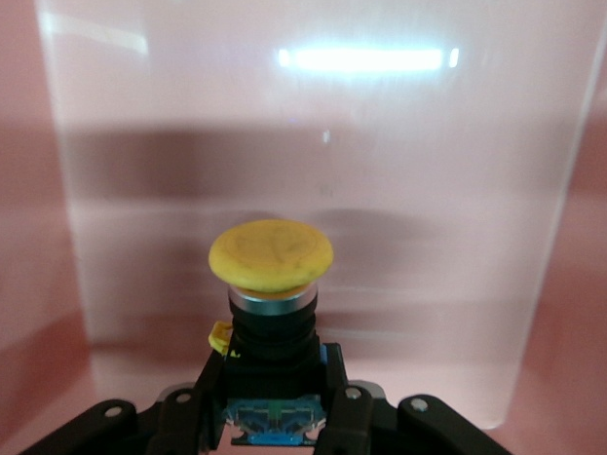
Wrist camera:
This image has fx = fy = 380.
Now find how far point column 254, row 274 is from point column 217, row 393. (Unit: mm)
~50 millimeters

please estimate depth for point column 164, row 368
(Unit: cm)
Looks like 19.0 centimeters.

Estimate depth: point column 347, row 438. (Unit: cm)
8.9 centimeters.

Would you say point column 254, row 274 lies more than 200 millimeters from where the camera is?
no

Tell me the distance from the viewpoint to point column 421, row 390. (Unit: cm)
19.4 centimeters or so.

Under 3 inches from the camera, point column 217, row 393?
no

